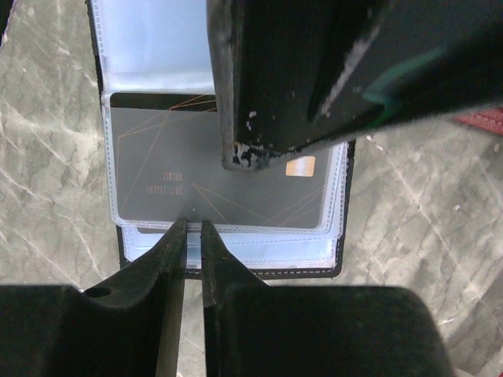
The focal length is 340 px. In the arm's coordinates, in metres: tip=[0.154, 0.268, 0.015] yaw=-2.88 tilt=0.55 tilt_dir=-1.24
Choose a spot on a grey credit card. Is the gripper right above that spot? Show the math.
Grey credit card: at (175, 184)
Going straight down, the gripper lands at: (194, 220)
Gap right in the picture ≈ -0.007 m
Gap up in the picture ≈ 0.021 m
Picture right, in the arm's axes = (cos(yaw), sin(yaw)) = (cos(-2.88), sin(-2.88)) = (-0.966, -0.259)
Picture up, in the arm's axes = (-sin(yaw), cos(yaw)) = (0.259, -0.966)
Move = gap right * picture right + gap up * picture up = -0.007 * (-0.966, -0.259) + 0.021 * (0.259, -0.966) = (0.012, -0.018) m
Goal = tip + move = (0.154, 0.268) + (0.012, -0.018) = (0.166, 0.250) m
Distance to move = sqrt(0.012^2 + (-0.018)^2) = 0.022 m
Lined up (within 0.02 m)? 0.022 >= 0.02, so no
